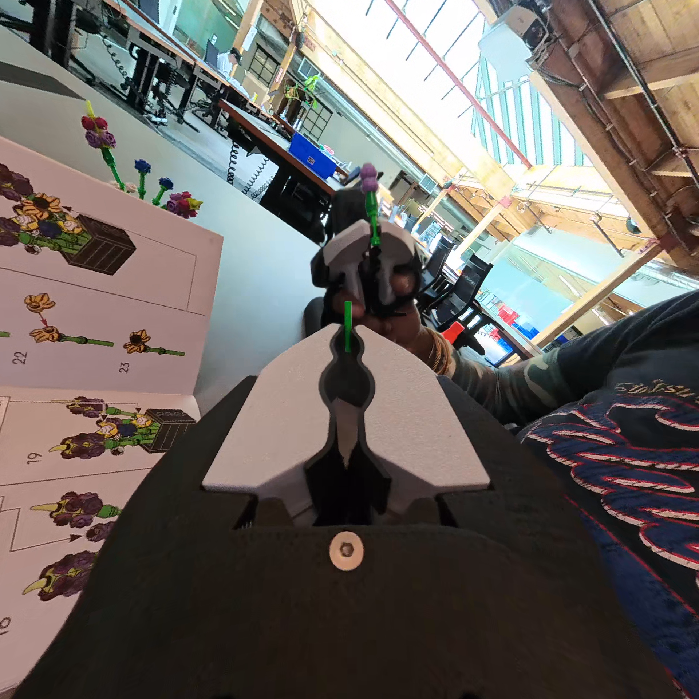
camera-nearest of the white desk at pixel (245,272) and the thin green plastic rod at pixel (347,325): the thin green plastic rod
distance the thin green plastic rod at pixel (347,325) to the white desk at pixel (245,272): 265 mm
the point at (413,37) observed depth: 4949 mm
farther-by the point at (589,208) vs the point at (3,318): 4647 mm
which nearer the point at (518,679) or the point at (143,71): the point at (518,679)
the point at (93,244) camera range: 139 mm
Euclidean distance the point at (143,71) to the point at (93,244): 4311 mm
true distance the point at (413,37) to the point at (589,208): 4114 mm
